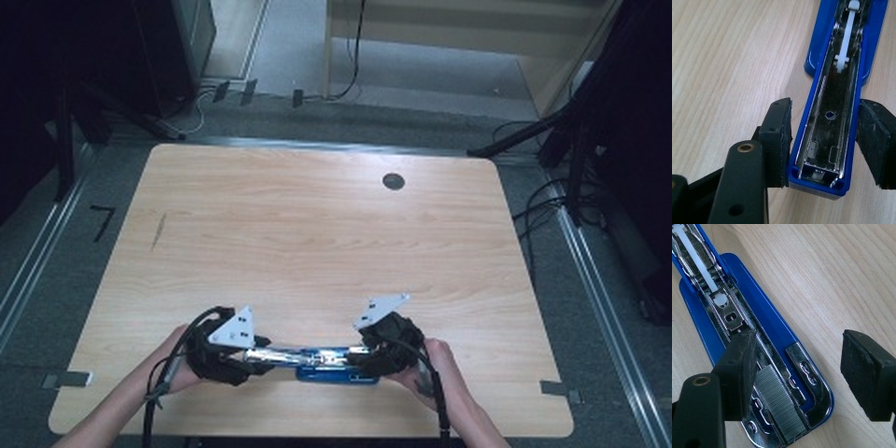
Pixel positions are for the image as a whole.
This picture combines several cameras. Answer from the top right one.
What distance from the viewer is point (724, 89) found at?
0.16m

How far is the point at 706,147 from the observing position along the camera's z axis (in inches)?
5.65

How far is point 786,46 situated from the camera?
0.17 m

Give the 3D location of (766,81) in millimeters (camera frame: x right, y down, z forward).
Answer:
(-13, -23, 157)

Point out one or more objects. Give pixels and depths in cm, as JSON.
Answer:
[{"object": "white plastic pusher", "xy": [845, 39], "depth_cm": 11.4}]

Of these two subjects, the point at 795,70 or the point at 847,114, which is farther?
the point at 795,70

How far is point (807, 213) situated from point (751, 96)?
8.9 cm

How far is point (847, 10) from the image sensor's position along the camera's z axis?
13.5 centimetres

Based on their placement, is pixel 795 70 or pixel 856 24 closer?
pixel 856 24

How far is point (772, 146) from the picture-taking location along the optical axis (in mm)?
75

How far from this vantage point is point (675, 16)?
0.615ft

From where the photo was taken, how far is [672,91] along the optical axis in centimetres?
16.1

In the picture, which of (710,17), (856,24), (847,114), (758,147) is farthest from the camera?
(710,17)

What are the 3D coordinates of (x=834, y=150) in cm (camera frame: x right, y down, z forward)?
(2.3, 1.7, 8.8)

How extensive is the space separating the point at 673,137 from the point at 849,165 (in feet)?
0.40

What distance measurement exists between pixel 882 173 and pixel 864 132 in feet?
0.07

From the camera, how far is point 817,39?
0.512 ft
